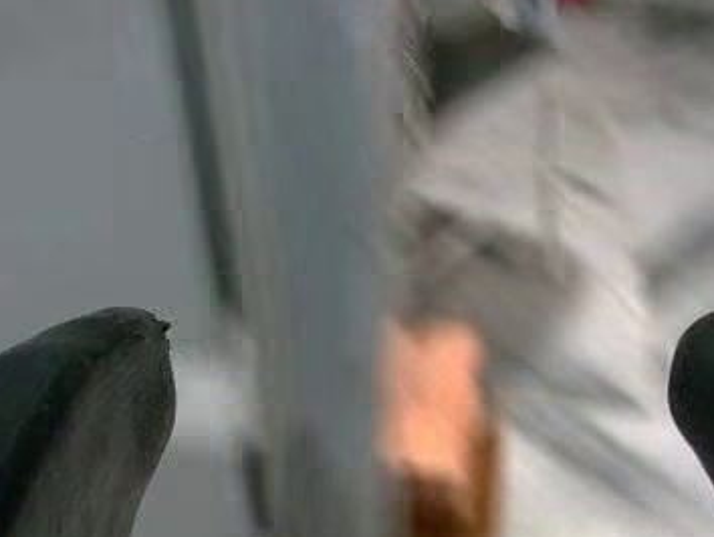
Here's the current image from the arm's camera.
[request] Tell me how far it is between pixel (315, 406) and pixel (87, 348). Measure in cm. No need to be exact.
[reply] approx 14cm
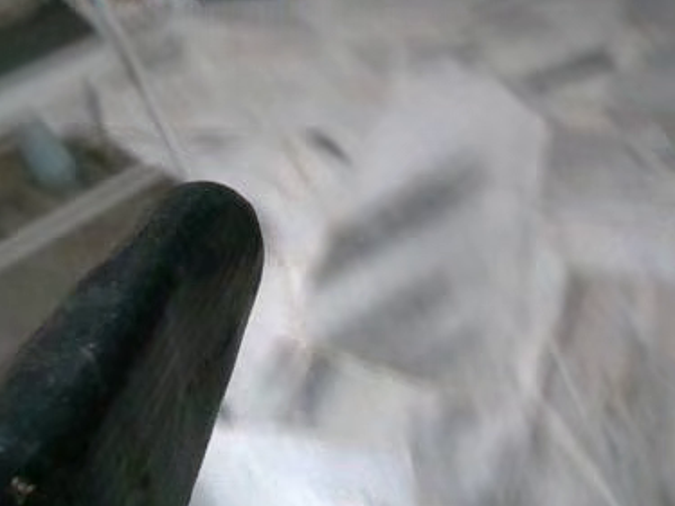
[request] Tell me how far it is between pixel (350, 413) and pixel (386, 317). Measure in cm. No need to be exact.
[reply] approx 14cm
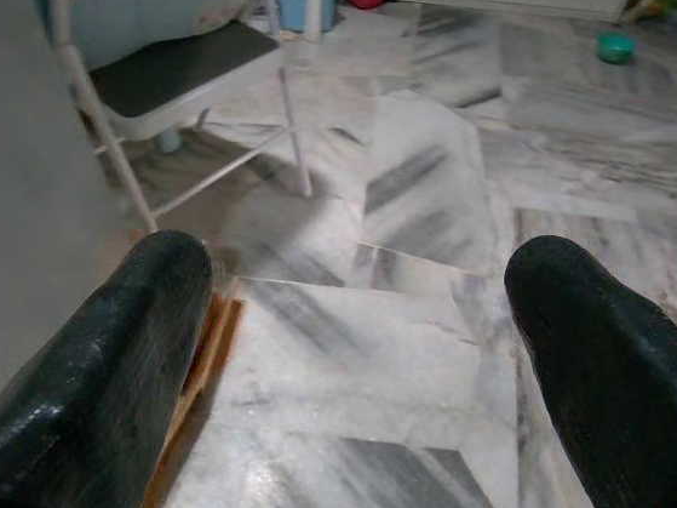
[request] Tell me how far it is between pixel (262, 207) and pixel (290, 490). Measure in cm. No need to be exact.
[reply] approx 61cm
